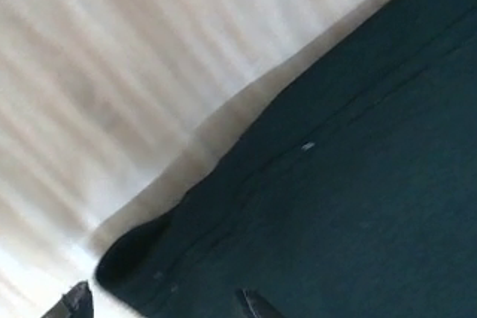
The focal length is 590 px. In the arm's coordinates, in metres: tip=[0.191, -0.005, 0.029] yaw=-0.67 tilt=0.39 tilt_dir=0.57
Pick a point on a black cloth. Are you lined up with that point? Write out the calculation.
Black cloth: at (437, 202)
Going straight down, the gripper lands at: (156, 257)
Gap right in the image ≈ 0.083 m
Gap up in the image ≈ 0.013 m
Image right, in the arm's axes = (cos(yaw), sin(yaw)) = (cos(-0.67), sin(-0.67)) = (0.784, -0.621)
Image up, in the arm's axes = (-sin(yaw), cos(yaw)) = (0.621, 0.784)
Move = gap right × image right + gap up × image up = 0.083 × (0.784, -0.621) + 0.013 × (0.621, 0.784) = (0.073, -0.041) m
New position = tip + move = (0.191, -0.005) + (0.073, -0.041) = (0.264, -0.046) m
Distance to move = √(0.073² + (-0.041)²) = 0.084 m
Lined up (within 0.02 m)? 0.084 ≥ 0.02, so no
